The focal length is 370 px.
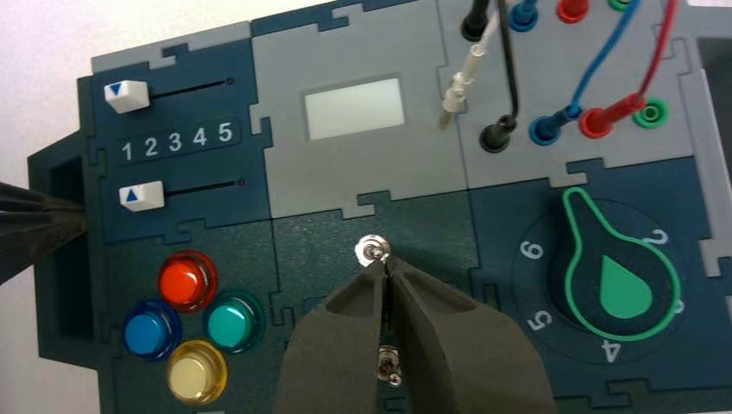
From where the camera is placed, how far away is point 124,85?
199mm

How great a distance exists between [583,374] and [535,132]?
117 millimetres

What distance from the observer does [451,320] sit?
8.4cm

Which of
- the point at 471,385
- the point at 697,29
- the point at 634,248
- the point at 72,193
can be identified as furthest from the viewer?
the point at 72,193

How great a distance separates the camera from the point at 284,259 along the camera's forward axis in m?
0.195

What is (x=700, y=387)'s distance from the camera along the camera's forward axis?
0.162 m

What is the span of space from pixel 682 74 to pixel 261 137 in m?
0.209

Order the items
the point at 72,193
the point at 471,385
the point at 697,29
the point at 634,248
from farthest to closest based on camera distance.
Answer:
the point at 72,193, the point at 697,29, the point at 634,248, the point at 471,385

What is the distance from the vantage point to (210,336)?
0.190m

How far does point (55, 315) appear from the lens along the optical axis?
0.704ft

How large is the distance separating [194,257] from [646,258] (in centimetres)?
21.5

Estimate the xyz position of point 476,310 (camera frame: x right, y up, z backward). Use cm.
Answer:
(2.7, -2.6, -8.8)

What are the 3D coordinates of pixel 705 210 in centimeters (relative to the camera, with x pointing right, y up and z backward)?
(15.6, -0.2, -16.6)

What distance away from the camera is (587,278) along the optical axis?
0.152 meters

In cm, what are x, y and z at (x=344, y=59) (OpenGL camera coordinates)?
(-1.0, 7.9, -19.7)

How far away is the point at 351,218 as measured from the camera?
0.629ft

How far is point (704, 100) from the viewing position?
16.8 centimetres

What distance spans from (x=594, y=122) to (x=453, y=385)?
153 mm

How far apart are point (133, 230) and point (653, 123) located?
10.87 inches

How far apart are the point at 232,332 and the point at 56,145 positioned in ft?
0.529

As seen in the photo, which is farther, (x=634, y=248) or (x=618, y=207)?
(x=618, y=207)

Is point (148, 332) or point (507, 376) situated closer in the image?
point (507, 376)
